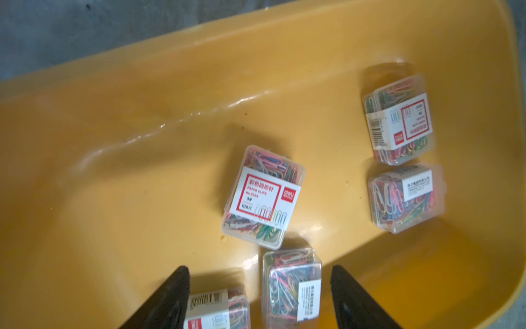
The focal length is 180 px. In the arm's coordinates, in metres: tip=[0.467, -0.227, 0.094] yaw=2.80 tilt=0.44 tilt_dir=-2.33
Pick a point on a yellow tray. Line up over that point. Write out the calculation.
Yellow tray: at (128, 128)
Spot straight below the gripper: (247, 231)
Error right in the picture ≈ -0.088 m
Error up in the picture ≈ 0.077 m
Picture right, in the arm's axes = (cos(yaw), sin(yaw)) = (cos(2.80), sin(2.80)) = (-0.942, 0.335)
Picture up, in the arm's axes = (-sin(yaw), cos(yaw)) = (-0.335, -0.942)
Move = error right · picture right + error up · picture up = -0.088 · (-0.942, 0.335) + 0.077 · (-0.335, -0.942) = (0.057, -0.102) m
New position = tip + move = (0.467, -0.227) + (0.057, -0.102) = (0.524, -0.329) m
Distance to move = √(0.057² + (-0.102)²) = 0.117 m
Lined up to begin with (within 0.02 m)? 0.117 ≥ 0.02, so no
